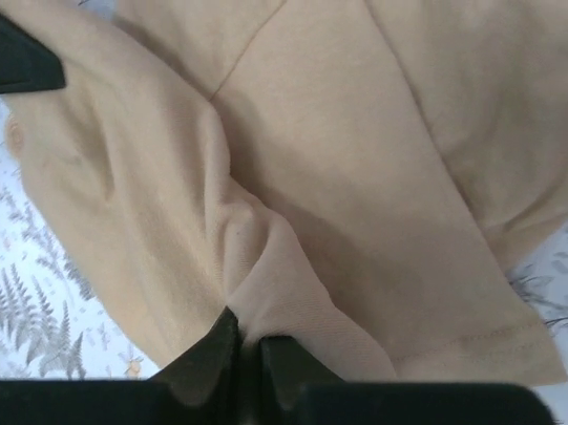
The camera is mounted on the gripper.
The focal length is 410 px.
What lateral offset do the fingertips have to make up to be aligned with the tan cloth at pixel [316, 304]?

right 2.0 centimeters

